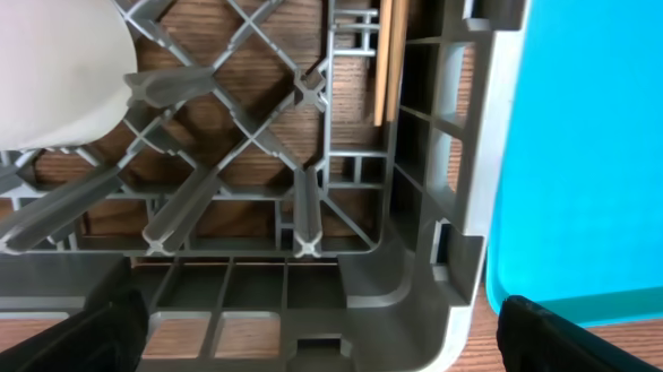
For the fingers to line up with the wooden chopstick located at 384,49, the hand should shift 0.029m right.
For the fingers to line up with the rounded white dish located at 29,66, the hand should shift 0.087m left.
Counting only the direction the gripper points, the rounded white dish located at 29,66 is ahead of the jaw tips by 0.041m.
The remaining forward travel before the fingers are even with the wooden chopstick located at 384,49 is 0.114m.
